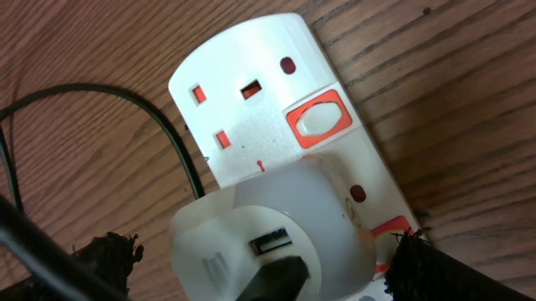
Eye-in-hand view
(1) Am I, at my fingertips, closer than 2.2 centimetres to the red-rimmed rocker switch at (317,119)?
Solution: no
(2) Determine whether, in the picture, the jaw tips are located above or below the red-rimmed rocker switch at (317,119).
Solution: below
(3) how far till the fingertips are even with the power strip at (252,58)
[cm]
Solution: 3.9 centimetres
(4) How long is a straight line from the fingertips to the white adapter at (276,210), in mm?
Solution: 27 millimetres
